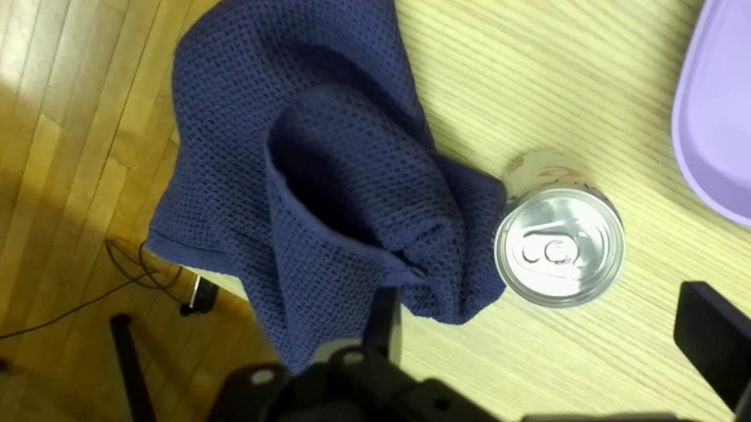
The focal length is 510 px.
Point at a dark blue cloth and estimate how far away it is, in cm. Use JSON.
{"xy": [317, 205], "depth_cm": 28.4}
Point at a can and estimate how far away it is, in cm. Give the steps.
Position in the image: (561, 232)
Opposite edges: (501, 221), (624, 240)
Apparent span = √((624 - 501)² + (240 - 221)²) = 124 px
True span ≈ 5.0 cm
Distance = focal length × true span / apparent span = 510 × 5.0 / 124 = 20.6 cm
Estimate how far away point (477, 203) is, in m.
0.308
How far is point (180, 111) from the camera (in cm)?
28.4
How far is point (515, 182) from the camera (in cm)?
26.7
